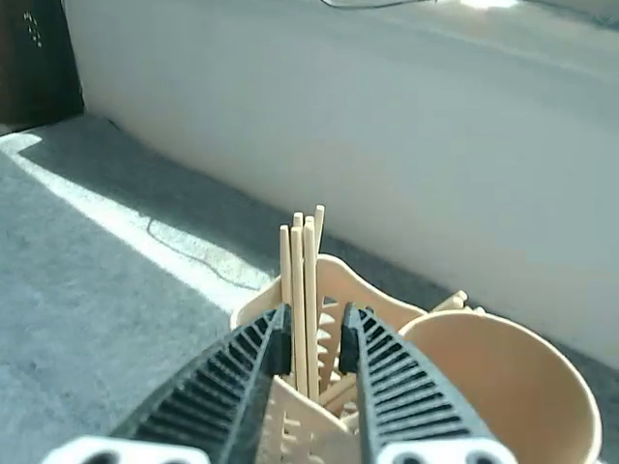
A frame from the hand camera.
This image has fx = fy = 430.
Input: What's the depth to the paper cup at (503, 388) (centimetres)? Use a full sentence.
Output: The estimated depth of the paper cup at (503, 388) from the camera is 19.1 centimetres.
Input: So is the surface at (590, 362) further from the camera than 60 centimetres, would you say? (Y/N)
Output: N
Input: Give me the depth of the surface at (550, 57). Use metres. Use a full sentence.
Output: From the viewpoint of this photo, the surface at (550, 57) is 0.286 metres away.
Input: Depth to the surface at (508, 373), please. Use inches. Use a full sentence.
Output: From the lens, the surface at (508, 373) is about 7.4 inches away.
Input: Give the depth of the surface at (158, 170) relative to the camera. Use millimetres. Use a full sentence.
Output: Along the camera's viewing axis, the surface at (158, 170) is 564 millimetres out.
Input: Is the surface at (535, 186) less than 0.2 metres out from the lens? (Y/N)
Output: N
